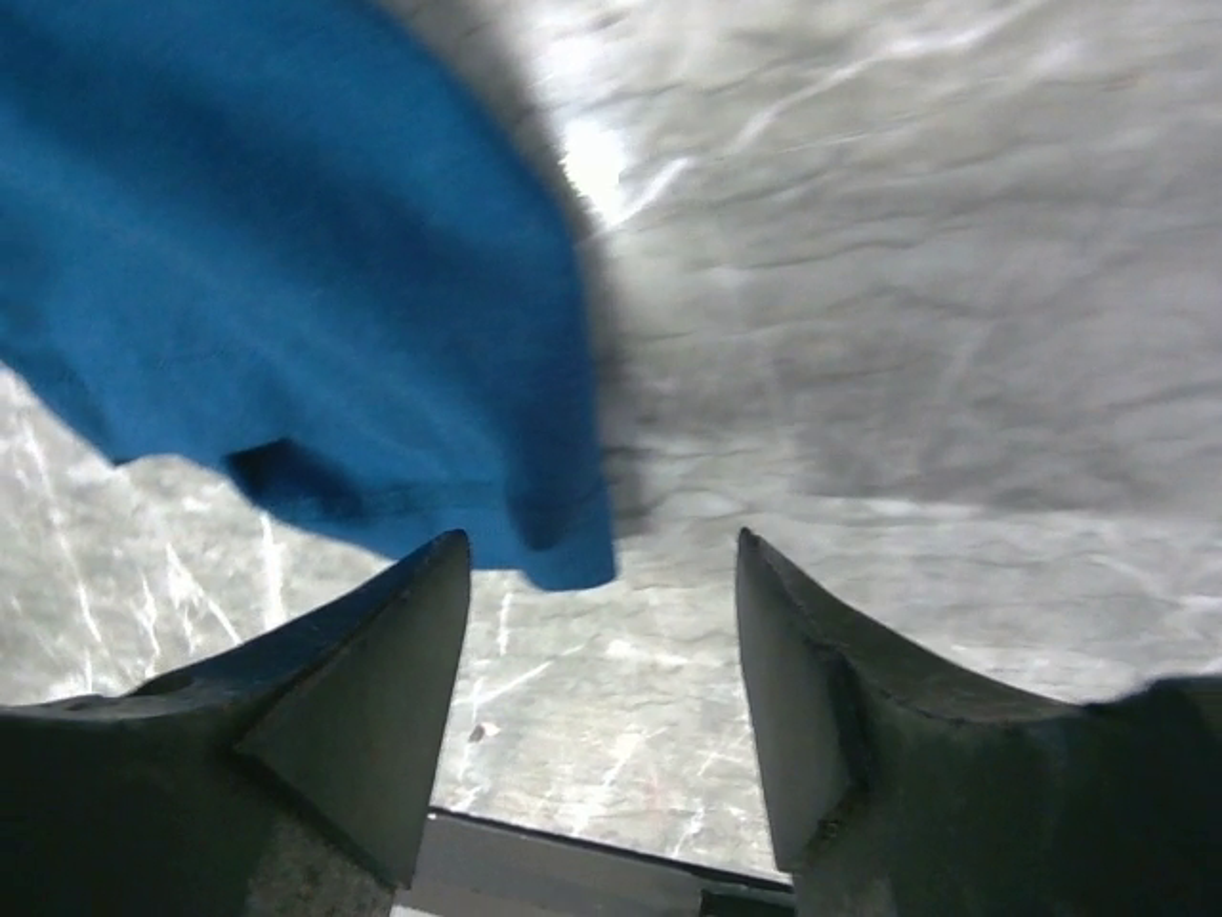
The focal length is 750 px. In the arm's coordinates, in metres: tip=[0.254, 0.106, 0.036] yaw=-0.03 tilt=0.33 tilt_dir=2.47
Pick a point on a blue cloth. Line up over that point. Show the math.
Blue cloth: at (287, 268)
Where the gripper would land: (634, 466)
Error right in the picture ≈ -0.065 m
Error up in the picture ≈ 0.047 m
Picture right, in the arm's axes = (cos(yaw), sin(yaw)) = (cos(-0.03), sin(-0.03)) = (1.000, -0.030)
Picture up, in the arm's axes = (-sin(yaw), cos(yaw)) = (0.030, 1.000)
Move = error right × picture right + error up × picture up = -0.065 × (1.000, -0.030) + 0.047 × (0.030, 1.000) = (-0.064, 0.049) m
New position = tip + move = (0.254, 0.106) + (-0.064, 0.049) = (0.190, 0.155) m
Distance to move = √((-0.064)² + 0.049²) = 0.081 m
Lined up before moving (within 0.02 m)? 0.081 ≥ 0.02, so no
